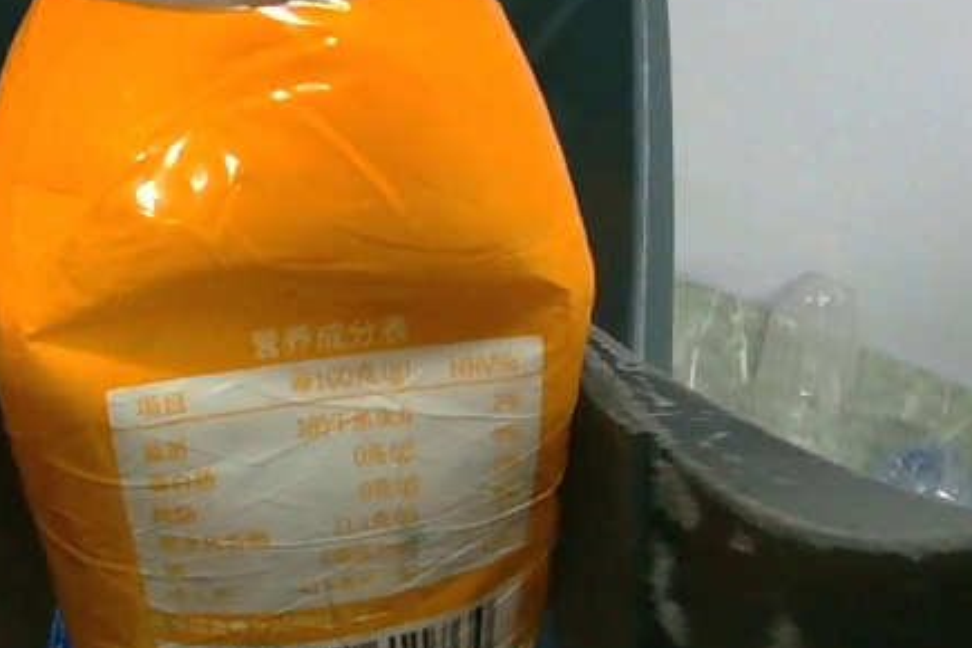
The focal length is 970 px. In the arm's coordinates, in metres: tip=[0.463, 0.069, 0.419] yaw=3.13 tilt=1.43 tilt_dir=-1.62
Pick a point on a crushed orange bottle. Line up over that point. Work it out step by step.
Crushed orange bottle: at (282, 275)
Going straight down, the gripper lands at: (309, 300)
Gap right in the picture ≈ -0.016 m
Gap up in the picture ≈ -0.023 m (measured parallel to the ground, though from here the point appears above the landing spot)
Picture right, in the arm's axes = (cos(yaw), sin(yaw)) = (cos(3.13), sin(3.13)) = (-1.000, 0.012)
Picture up, in the arm's axes = (-sin(yaw), cos(yaw)) = (-0.012, -1.000)
Move = gap right * picture right + gap up * picture up = -0.016 * (-1.000, 0.012) + (-0.023) * (-0.012, -1.000) = (0.016, 0.023) m
Goal = tip + move = (0.463, 0.069) + (0.016, 0.023) = (0.479, 0.092) m
Length of the move = sqrt(0.016^2 + 0.023^2) = 0.028 m
Already lined up (within 0.02 m)? 0.028 >= 0.02, so no
